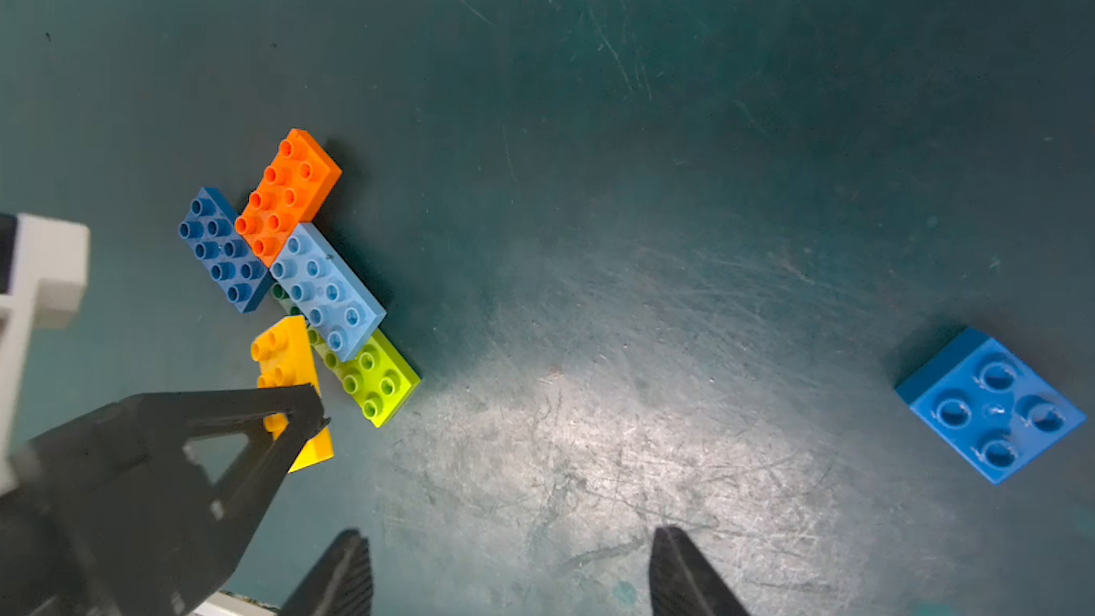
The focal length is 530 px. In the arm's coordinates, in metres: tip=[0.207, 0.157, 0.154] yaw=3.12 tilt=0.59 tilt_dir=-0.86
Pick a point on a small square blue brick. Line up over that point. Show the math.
Small square blue brick: pixel (987, 403)
Spot straight below the gripper: (630, 379)
Error right in the picture ≈ 0.115 m
Error up in the picture ≈ 0.008 m, ignoring height (the point only appears below the landing spot because of the viewpoint)
Picture right, in the arm's axes = (cos(yaw), sin(yaw)) = (cos(3.12), sin(3.12)) = (-1.000, 0.022)
Picture up, in the arm's axes = (-sin(yaw), cos(yaw)) = (-0.022, -1.000)
Move = error right × picture right + error up × picture up = 0.115 × (-1.000, 0.022) + 0.008 × (-0.022, -1.000) = (-0.115, -0.005) m
Goal = tip + move = (0.207, 0.157) + (-0.115, -0.005) = (0.092, 0.152) m
Length of the move = √((-0.115)² + (-0.005)²) = 0.115 m
Lined up to begin with (within 0.02 m)? 0.115 ≥ 0.02, so no
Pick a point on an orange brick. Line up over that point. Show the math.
Orange brick: pixel (297, 182)
Spot straight below the gripper: (630, 379)
Error right in the picture ≈ -0.167 m
Error up in the picture ≈ 0.083 m
Picture right, in the arm's axes = (cos(yaw), sin(yaw)) = (cos(3.12), sin(3.12)) = (-1.000, 0.022)
Picture up, in the arm's axes = (-sin(yaw), cos(yaw)) = (-0.022, -1.000)
Move = error right × picture right + error up × picture up = -0.167 × (-1.000, 0.022) + 0.083 × (-0.022, -1.000) = (0.165, -0.087) m
Goal = tip + move = (0.207, 0.157) + (0.165, -0.087) = (0.372, 0.070) m
Length of the move = √(0.165² + (-0.087)²) = 0.187 m
Lined up to begin with (within 0.02 m)? 0.187 ≥ 0.02, so no
